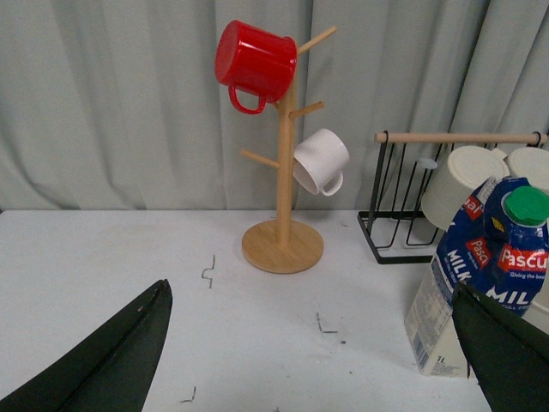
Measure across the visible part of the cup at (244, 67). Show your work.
Actual size: about 8.7 cm
Edges: (215, 58), (290, 82)
Apparent size = sqrt((290 - 215)^2 + (82 - 58)^2) = 79 px
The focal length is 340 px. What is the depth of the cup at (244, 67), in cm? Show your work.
Depth = focal length * actual size / apparent size = 340 * 8.7 / 79 = 37.4 cm
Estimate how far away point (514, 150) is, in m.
0.491
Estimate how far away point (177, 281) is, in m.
0.465
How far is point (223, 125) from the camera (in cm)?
50.3
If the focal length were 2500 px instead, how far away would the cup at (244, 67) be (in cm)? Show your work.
Depth = focal length * actual size / apparent size = 2500 * 8.7 / 79 = 275.3 cm
